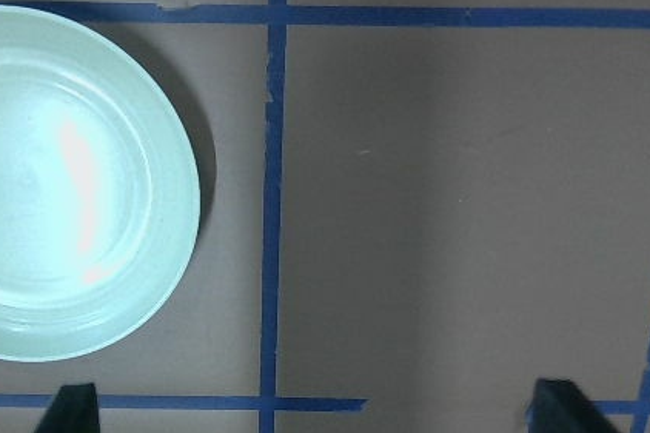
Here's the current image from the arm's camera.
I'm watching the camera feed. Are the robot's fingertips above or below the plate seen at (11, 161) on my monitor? The robot's fingertips appear below the plate seen at (11, 161) in the image.
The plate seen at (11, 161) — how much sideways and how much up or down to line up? In its own frame, the gripper should go toward the plate seen at (11, 161) by 15.6 centimeters left and 2.3 centimeters up.
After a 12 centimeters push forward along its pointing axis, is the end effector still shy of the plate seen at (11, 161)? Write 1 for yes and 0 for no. 1
